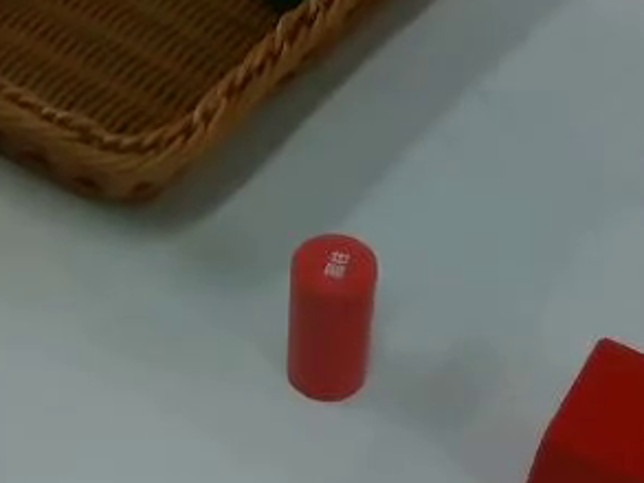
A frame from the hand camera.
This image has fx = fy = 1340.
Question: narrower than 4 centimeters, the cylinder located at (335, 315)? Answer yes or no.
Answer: Yes

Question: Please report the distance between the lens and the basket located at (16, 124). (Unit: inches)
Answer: 19.5 inches

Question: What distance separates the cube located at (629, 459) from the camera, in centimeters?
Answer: 40.1 centimeters

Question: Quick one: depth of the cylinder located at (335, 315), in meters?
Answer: 0.444 meters

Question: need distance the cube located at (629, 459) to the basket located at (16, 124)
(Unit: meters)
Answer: 0.242 meters

